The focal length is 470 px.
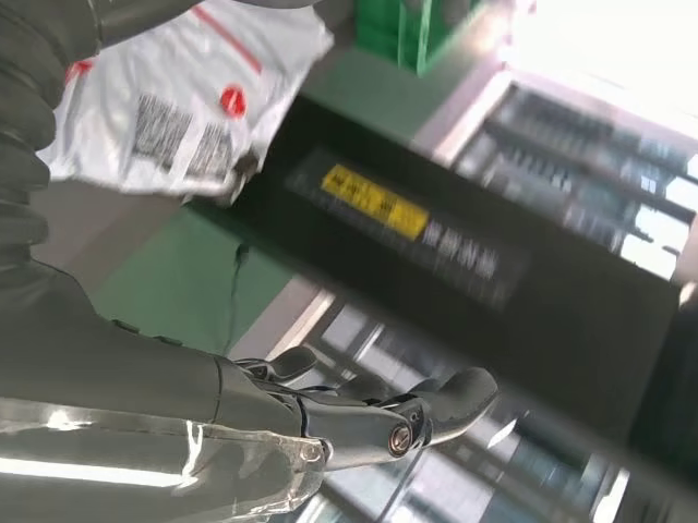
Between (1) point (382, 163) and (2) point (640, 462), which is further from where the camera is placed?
(1) point (382, 163)

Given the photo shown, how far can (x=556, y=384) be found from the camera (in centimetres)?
33.3

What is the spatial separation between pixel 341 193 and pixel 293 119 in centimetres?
10.5

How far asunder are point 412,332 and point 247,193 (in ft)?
0.63

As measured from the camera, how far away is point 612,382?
0.33 m

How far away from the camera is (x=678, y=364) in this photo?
0.34 metres

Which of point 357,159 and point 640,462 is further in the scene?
point 357,159

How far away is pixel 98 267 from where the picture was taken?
0.42 meters

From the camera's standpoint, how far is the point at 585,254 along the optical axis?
15.31 inches

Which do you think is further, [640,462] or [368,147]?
[368,147]

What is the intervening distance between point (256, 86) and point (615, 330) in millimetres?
345

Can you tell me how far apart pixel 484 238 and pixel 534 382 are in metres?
0.13

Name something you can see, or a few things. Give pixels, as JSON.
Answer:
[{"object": "package", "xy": [181, 98]}]

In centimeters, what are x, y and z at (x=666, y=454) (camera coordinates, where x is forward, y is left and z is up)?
(31.0, -21.9, -13.3)

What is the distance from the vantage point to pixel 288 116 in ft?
1.55

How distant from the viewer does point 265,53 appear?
0.40 metres

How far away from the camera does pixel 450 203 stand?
0.42m

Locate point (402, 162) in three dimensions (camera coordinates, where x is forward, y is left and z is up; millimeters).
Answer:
(444, -52, 93)
